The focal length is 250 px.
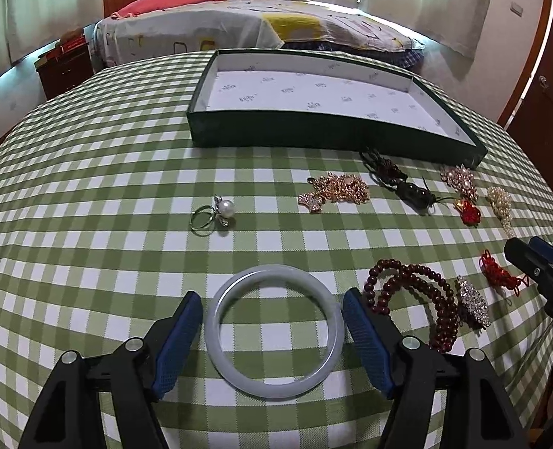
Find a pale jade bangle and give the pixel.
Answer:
(275, 331)

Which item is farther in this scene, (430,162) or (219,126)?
(430,162)

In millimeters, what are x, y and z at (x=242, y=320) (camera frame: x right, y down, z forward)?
(-18, 49, 119)

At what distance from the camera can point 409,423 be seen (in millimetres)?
39

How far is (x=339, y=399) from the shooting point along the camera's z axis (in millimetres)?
97

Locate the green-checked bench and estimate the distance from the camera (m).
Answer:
(88, 203), 0.153 m

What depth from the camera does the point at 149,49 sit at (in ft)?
2.633

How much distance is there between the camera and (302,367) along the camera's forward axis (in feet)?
0.352

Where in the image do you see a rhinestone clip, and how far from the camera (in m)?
(471, 301), 0.125 m

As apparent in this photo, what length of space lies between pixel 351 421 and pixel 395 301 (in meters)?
0.074

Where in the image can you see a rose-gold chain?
[336, 192]

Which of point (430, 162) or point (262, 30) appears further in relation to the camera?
point (262, 30)

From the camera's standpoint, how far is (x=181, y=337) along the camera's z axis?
8.4 centimetres

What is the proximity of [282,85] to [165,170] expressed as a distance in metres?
0.202

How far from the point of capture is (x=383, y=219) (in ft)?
0.553

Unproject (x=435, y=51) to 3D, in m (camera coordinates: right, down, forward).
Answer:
(1.097, -1.204, 1.116)

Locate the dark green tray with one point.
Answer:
[310, 134]

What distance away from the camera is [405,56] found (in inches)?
42.35

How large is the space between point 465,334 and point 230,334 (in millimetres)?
152

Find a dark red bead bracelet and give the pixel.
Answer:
[414,300]

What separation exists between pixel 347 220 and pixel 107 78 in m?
0.483

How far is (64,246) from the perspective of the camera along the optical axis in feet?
0.423

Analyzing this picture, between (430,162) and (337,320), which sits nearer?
(337,320)
